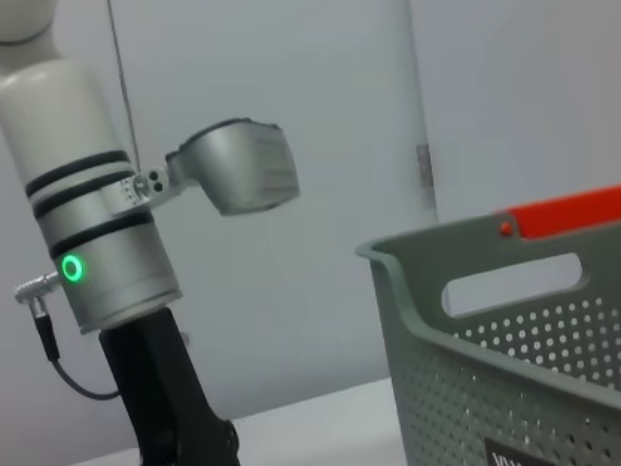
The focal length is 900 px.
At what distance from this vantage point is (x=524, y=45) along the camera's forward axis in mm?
790

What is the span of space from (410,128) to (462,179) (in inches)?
3.52

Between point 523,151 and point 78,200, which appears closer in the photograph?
point 78,200

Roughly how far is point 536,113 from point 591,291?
20.8 cm

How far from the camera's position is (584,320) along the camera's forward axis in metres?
0.642

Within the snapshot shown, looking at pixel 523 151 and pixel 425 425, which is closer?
pixel 425 425

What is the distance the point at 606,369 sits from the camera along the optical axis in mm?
648

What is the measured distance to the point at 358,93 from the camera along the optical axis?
0.944 m

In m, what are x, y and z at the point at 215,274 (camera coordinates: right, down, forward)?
(-0.099, 0.043, 0.929)

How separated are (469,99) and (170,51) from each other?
0.299m

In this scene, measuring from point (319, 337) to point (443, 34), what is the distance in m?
0.335

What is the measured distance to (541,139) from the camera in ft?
2.603

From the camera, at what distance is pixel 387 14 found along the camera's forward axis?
0.942 m

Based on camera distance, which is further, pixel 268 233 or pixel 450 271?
pixel 268 233

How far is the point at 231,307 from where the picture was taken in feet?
3.069

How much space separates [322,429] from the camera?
2.667 ft

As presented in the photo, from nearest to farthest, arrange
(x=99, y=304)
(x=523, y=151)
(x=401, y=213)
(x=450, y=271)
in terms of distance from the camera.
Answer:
(x=99, y=304) → (x=450, y=271) → (x=523, y=151) → (x=401, y=213)

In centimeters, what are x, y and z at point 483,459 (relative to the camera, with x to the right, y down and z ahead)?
(8.6, 11.3, 46.2)

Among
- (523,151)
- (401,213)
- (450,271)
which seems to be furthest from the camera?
(401,213)

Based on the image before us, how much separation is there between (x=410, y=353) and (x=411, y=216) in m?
0.459

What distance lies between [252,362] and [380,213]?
0.207 metres

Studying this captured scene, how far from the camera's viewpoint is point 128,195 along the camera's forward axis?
0.478 m

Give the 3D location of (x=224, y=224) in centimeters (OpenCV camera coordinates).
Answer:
(-8.9, -0.9, 92.6)
